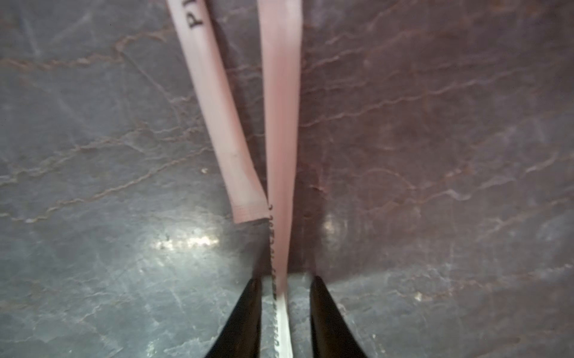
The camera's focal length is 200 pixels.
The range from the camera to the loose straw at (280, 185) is 0.082 m.
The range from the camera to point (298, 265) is 0.095 m.
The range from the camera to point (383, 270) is 0.099 m.
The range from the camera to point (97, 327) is 0.099 m.
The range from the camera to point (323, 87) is 0.072 m.
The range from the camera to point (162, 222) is 0.084 m.
